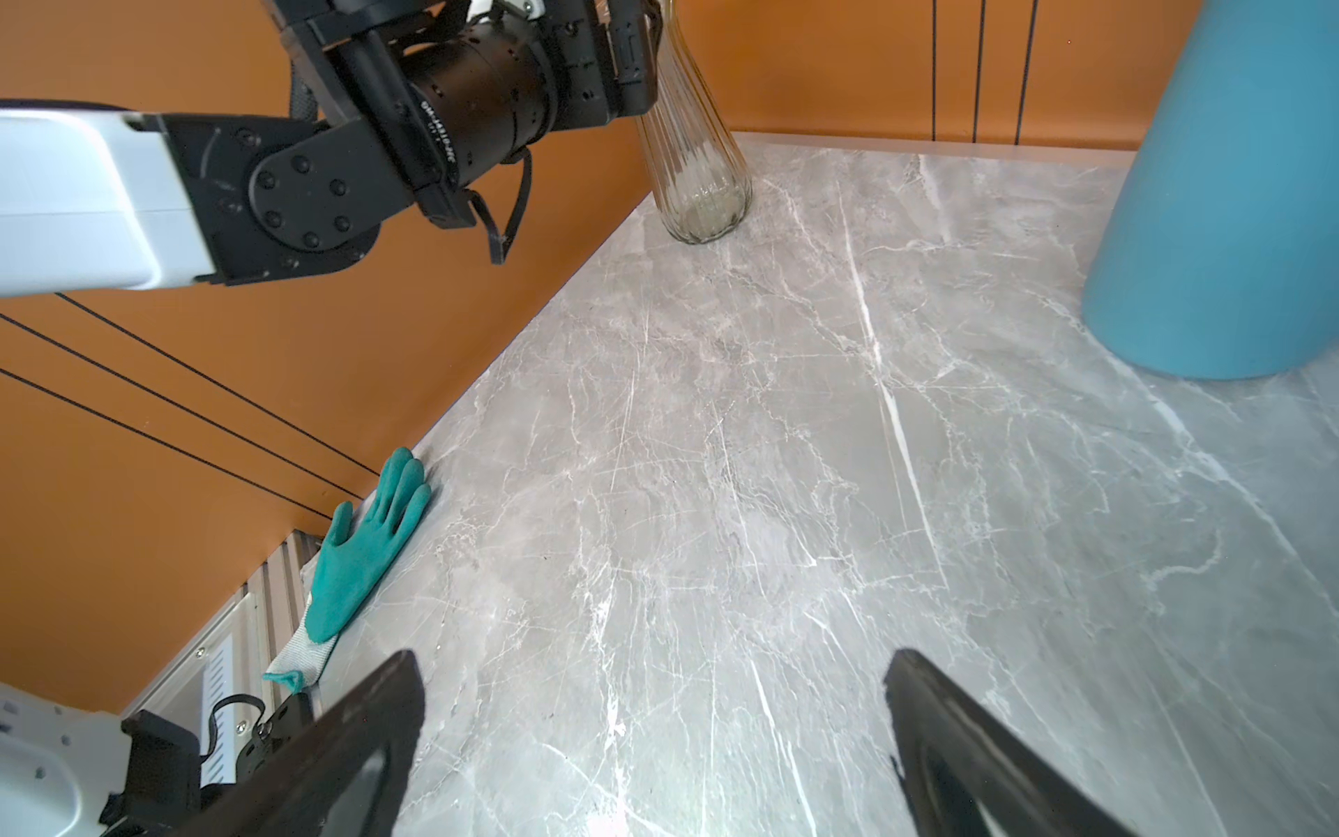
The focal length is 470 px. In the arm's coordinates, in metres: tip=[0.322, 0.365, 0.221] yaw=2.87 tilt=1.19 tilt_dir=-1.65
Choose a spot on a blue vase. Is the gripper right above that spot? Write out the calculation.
Blue vase: at (1211, 294)
Where the gripper would land: (823, 755)
Error right in the picture ~ 0.223 m
Error up in the picture ~ 0.152 m
Picture right, in the arm's axes = (cos(yaw), sin(yaw)) = (cos(2.87), sin(2.87)) = (-0.963, 0.268)
Picture up, in the arm's axes = (-sin(yaw), cos(yaw)) = (-0.268, -0.963)
Move = error right * picture right + error up * picture up = 0.223 * (-0.963, 0.268) + 0.152 * (-0.268, -0.963) = (-0.255, -0.087) m
Target = tip + move = (0.322, 0.365) + (-0.255, -0.087) = (0.067, 0.278) m
Distance to move = sqrt((-0.255)**2 + (-0.087)**2) = 0.269 m
Lined up (within 0.02 m)? 0.269 >= 0.02, so no
